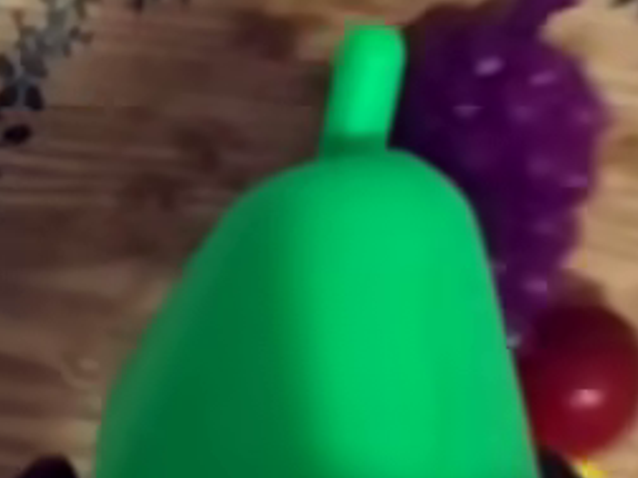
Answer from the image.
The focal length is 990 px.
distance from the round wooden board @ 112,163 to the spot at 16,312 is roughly 5 centimeters
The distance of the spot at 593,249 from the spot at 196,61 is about 13 centimeters.
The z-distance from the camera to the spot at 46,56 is 25 centimeters.
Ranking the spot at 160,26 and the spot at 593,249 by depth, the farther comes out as the spot at 593,249.
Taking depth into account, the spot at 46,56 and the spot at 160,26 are 3 centimeters apart.
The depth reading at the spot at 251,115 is 27 centimeters.
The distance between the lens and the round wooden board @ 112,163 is 26 centimeters.
